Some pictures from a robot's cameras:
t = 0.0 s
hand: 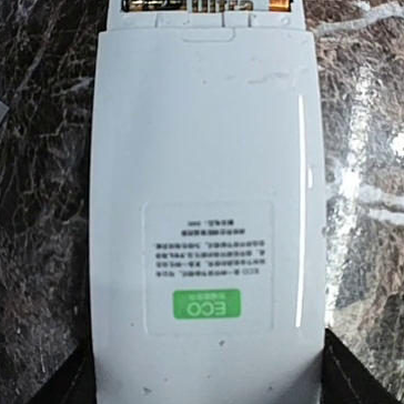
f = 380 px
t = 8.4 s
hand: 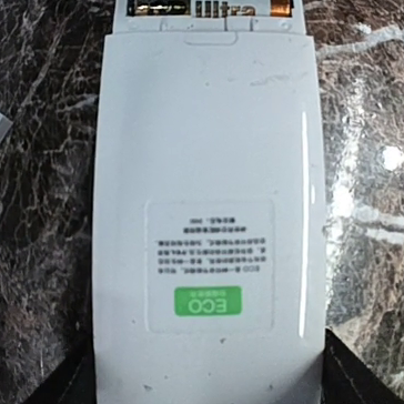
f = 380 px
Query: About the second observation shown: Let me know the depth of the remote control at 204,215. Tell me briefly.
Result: Maybe 3.3 inches.
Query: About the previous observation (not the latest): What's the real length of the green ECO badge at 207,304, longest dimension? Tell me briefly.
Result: About 0.6 inches.
